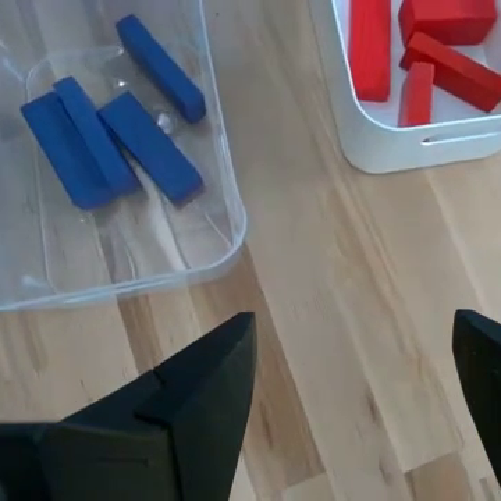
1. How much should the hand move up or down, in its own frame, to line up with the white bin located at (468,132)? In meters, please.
The TCP, moving up or down in the tool frame to center on the white bin located at (468,132), needs to go 0.028 m up.
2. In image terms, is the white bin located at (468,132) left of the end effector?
Nope
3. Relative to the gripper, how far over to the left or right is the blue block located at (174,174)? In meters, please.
To line the gripper up with the blue block located at (174,174), it needs to move 0.102 m left.
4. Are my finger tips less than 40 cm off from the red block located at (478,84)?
Yep
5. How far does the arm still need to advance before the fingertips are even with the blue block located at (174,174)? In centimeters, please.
Looking down the gripper's axis, the fingertips are behind the blue block located at (174,174) by 18.8 cm.
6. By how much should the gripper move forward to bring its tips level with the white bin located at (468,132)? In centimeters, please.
The approach-axis offset between the TCP and the white bin located at (468,132) is 17.6 cm.
